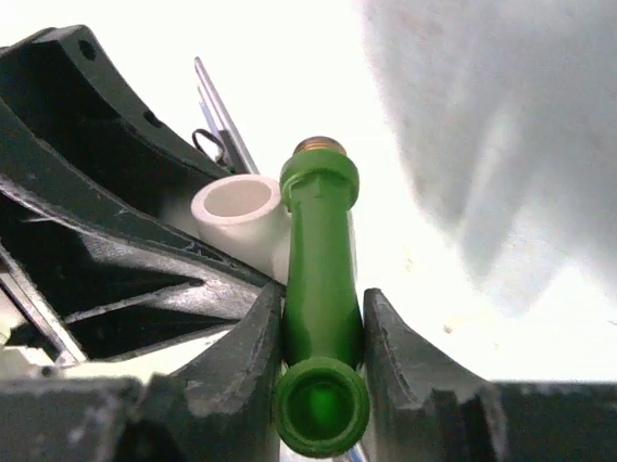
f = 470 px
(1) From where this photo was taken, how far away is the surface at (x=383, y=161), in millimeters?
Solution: 207 millimeters.
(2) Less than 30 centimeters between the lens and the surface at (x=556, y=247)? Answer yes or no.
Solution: Yes
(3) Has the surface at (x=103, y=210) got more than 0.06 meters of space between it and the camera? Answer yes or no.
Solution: Yes
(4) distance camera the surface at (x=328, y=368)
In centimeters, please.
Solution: 10.1 centimeters or so.
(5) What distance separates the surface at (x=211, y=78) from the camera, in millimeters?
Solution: Estimated at 601 millimeters.
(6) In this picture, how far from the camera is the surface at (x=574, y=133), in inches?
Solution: It's about 4.4 inches away.
